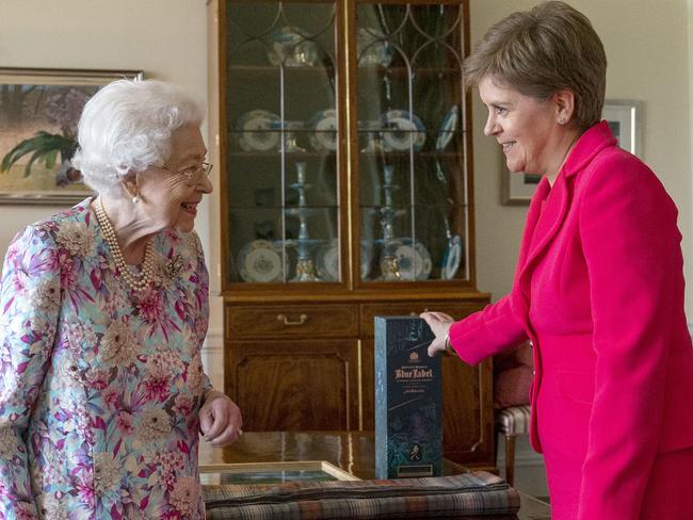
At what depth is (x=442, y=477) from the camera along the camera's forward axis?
2.12 metres

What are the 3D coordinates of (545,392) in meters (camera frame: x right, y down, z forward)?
(0.32, 0.21, 1.65)

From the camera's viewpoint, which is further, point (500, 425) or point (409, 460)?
point (500, 425)

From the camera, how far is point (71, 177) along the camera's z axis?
15.7 ft

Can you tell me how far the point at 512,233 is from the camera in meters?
5.26

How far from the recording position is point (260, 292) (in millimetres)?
4637

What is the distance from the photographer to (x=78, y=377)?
157 centimetres

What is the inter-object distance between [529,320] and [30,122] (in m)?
3.59

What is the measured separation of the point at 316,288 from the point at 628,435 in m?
3.27

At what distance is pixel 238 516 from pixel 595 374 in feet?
2.35

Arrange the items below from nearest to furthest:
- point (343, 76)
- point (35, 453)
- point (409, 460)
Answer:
point (35, 453) < point (409, 460) < point (343, 76)

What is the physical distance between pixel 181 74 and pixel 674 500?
3849 mm

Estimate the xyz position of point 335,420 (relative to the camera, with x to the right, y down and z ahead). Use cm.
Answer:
(-5, 72, 461)

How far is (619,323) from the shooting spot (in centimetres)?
145

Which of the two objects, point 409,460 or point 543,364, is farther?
point 409,460

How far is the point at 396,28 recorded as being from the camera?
4.79m

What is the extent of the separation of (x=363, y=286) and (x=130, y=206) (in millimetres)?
3020

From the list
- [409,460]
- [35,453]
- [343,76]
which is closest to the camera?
[35,453]

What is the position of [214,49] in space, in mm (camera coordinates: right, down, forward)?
(-596, -953, 4684)

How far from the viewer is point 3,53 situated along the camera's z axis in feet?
15.6

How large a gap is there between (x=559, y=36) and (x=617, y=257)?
0.40 metres

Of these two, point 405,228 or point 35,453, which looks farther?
point 405,228

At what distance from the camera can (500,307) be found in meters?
1.96
